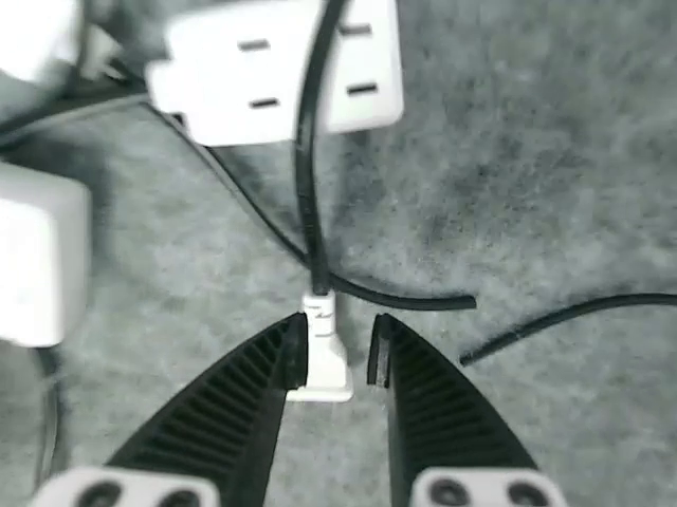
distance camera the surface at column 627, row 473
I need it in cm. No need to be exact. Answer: Around 19 centimeters
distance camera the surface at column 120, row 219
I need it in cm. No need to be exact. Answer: Around 14 centimeters
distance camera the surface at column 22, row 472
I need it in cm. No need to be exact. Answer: Around 19 centimeters
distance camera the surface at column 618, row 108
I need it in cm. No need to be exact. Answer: Around 13 centimeters
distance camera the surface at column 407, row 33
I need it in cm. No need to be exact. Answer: Around 12 centimeters
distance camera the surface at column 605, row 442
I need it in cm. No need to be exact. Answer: Around 18 centimeters
